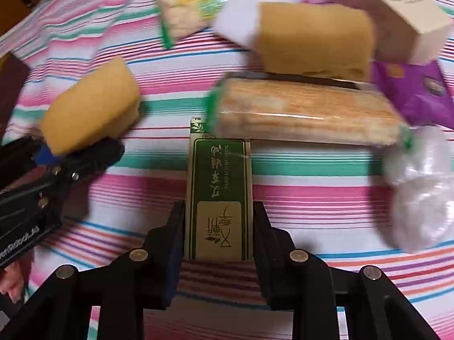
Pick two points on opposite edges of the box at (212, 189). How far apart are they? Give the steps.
Actual span ≈ 2.9 cm
Edge pixels: (187, 189), (251, 189)
Apparent span = 251 − 187 = 64 px
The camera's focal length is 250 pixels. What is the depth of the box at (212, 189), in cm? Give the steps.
Distance = focal length × actual span / apparent span = 250 × 2.9 / 64 = 11.3 cm
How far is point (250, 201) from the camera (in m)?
0.11
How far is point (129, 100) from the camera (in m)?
0.15
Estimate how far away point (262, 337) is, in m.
0.10
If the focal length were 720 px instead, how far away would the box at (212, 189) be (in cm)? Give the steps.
Distance = focal length × actual span / apparent span = 720 × 2.9 / 64 = 32.6 cm
